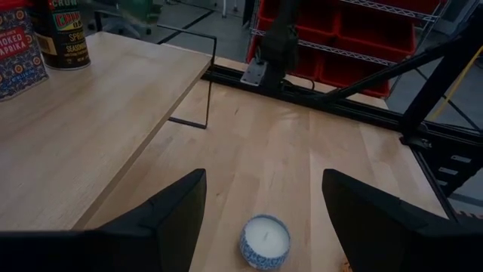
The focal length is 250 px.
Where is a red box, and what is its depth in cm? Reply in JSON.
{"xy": [376, 34], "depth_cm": 183.2}
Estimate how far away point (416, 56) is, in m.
0.553
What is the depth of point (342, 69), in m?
1.908
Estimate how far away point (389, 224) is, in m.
0.065
